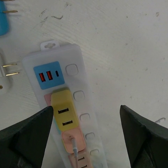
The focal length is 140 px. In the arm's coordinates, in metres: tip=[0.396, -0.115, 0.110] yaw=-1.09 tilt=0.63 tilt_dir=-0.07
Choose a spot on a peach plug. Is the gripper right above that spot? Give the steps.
Peach plug: pixel (80, 139)
Spot straight below the gripper: (73, 89)
Error right in the image ~ 0.000 m
Error up in the image ~ -0.067 m
Image right, in the arm's axes = (cos(yaw), sin(yaw)) = (cos(-1.09), sin(-1.09)) = (0.462, -0.887)
Image up, in the arm's axes = (-sin(yaw), cos(yaw)) = (0.887, 0.462)
Move = error right * image right + error up * image up = 0.000 * (0.462, -0.887) + (-0.067) * (0.887, 0.462) = (-0.059, -0.031) m
Target = tip + move = (0.396, -0.115) + (-0.059, -0.031) = (0.337, -0.146) m
Distance to move = sqrt((-0.059)**2 + (-0.031)**2) = 0.067 m
Lined up (within 0.02 m)? 0.067 >= 0.02, so no
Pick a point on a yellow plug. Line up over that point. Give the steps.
Yellow plug: pixel (64, 112)
Spot straight below the gripper: (73, 89)
Error right in the image ~ -0.020 m
Error up in the image ~ -0.015 m
Image right, in the arm's axes = (cos(yaw), sin(yaw)) = (cos(-1.09), sin(-1.09)) = (0.462, -0.887)
Image up, in the arm's axes = (-sin(yaw), cos(yaw)) = (0.887, 0.462)
Move = error right * image right + error up * image up = -0.020 * (0.462, -0.887) + (-0.015) * (0.887, 0.462) = (-0.023, 0.011) m
Target = tip + move = (0.396, -0.115) + (-0.023, 0.011) = (0.373, -0.104) m
Distance to move = sqrt((-0.023)**2 + 0.011**2) = 0.025 m
Lined up before the move (within 0.02 m)? 0.025 >= 0.02, so no
